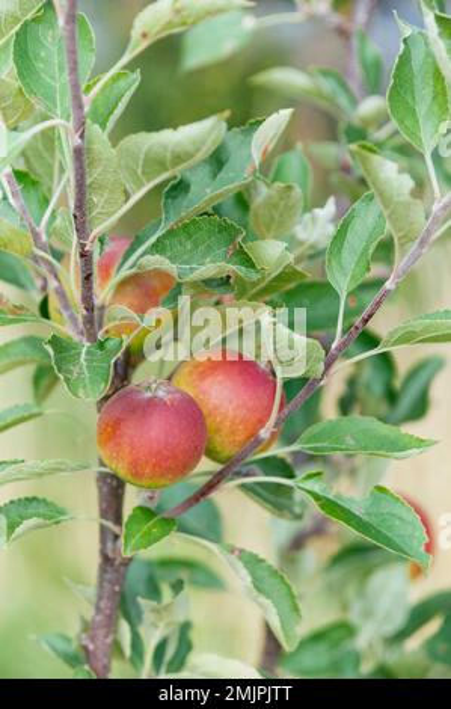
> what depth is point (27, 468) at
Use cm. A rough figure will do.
about 104 cm
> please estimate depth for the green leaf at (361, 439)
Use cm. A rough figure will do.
about 109 cm
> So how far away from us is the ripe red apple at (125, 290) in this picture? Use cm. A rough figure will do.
about 112 cm
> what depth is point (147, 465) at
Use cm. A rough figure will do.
about 104 cm
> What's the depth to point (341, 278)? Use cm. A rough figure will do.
about 108 cm
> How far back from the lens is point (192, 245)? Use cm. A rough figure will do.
about 105 cm
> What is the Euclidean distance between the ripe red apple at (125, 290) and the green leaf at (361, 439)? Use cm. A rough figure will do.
about 18 cm
